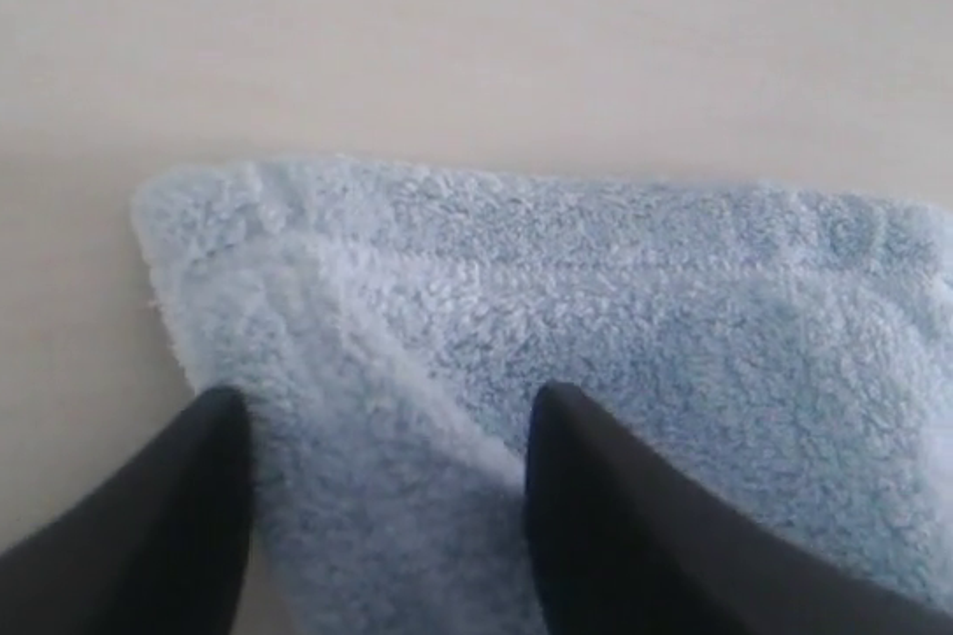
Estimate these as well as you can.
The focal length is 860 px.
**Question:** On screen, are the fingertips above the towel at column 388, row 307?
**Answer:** no

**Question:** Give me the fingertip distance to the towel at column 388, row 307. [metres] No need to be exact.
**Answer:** 0.03 m

